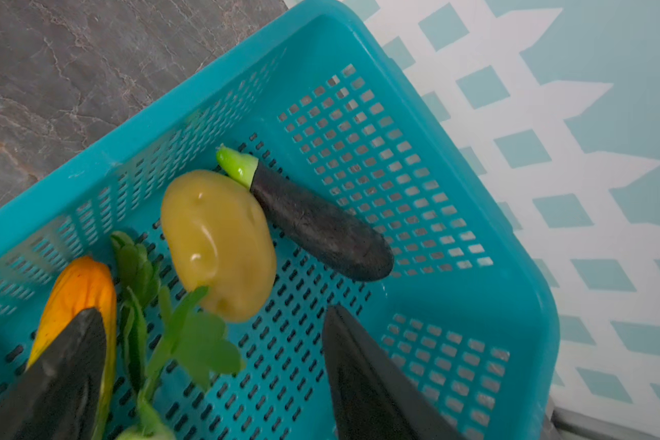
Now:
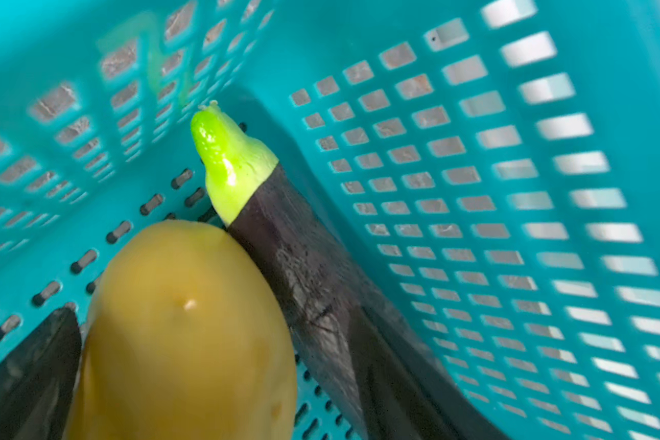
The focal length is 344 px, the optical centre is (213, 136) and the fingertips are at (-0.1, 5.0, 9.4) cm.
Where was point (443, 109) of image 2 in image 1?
[338, 110]
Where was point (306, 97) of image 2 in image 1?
[284, 116]
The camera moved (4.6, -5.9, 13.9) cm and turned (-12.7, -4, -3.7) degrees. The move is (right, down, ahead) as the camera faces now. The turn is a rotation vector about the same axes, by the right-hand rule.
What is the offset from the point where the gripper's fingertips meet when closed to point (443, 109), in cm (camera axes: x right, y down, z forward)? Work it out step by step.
Same point in image 1: (338, 110)
Lens distortion: small
With the camera's turn undone = (338, 110) rotated by (12.7, 4, 3.7) degrees = (376, 38)
Disparity in y = 38 − 109 = -71 px
Pixels from centre = 38 − 136 = -98 px
Depth = (focal length × move down − pixels from centre × move ahead) ÷ disparity = (344 × (-5.9) − (-98) × 13.9) ÷ (-71) = (-2029.6 − (-1362.2)) ÷ (-71) = -667.4 ÷ (-71) = 9.4 cm
Right of the camera = (x − centre x) × depth ÷ focal length = (443 − 213) × 9.4 ÷ 344 = 6.3 cm
Down from the camera = (y − centre y) × depth ÷ focal length = (109 − 136) × 9.4 ÷ 344 = -0.7 cm
From the fingertips = (right, down, depth) − fingertips = (6.3, -0.7, 9.4) − (-0.1, 5.0, 9.4) = (6.4, -5.7, 0.0) cm
Would the fingertips close on that exact spot? no
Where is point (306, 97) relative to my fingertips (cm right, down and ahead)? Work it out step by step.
Same point in image 1: (284, 116)
Lens distortion: small
With the camera's turn undone = (284, 116) rotated by (12.7, 4, 3.7) degrees = (316, 42)
Disparity in y = 42 − 97 = -55 px
Pixels from centre = 42 − 136 = -94 px
Depth = (focal length × move down − pixels from centre × move ahead) ÷ disparity = (344 × (-5.9) − (-94) × 13.9) ÷ (-55) = (-2029.6 − (-1306.6)) ÷ (-55) = -723 ÷ (-55) = 13.1 cm
Right of the camera = (x − centre x) × depth ÷ focal length = (306 − 213) × 13.1 ÷ 344 = 3.5 cm
Down from the camera = (y − centre y) × depth ÷ focal length = (97 − 136) × 13.1 ÷ 344 = -1.5 cm
From the fingertips = (right, down, depth) − fingertips = (3.5, -1.5, 13.1) − (-0.1, 5.0, 9.4) = (3.6, -6.5, 3.7) cm
Would the fingertips close on that exact spot? no
